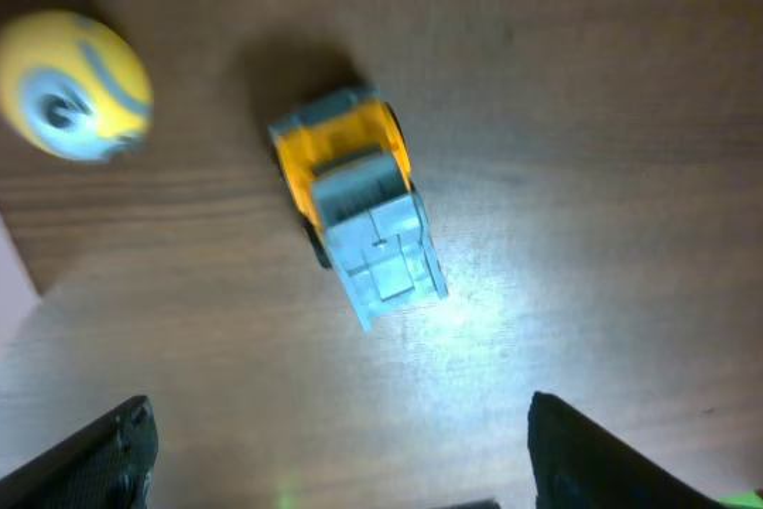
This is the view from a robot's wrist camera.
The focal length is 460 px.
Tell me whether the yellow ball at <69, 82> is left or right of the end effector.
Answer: left
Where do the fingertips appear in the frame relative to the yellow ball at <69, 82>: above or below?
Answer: below
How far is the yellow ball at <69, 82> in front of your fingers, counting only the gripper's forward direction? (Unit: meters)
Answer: 0.108
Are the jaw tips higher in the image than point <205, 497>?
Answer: yes
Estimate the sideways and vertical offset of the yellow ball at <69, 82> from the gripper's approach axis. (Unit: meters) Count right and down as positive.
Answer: (-0.098, -0.058)
